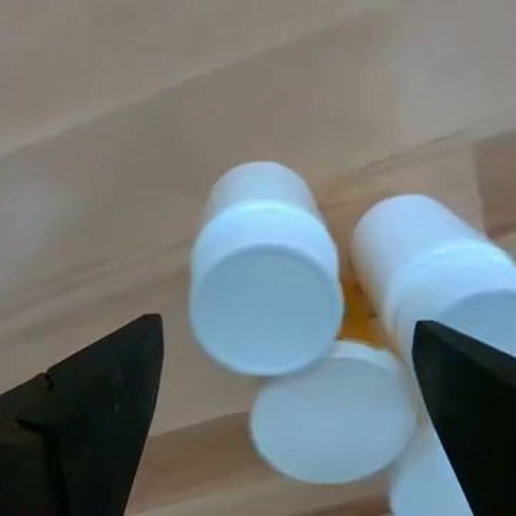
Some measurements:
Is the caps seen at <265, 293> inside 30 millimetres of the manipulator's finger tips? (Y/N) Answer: Y
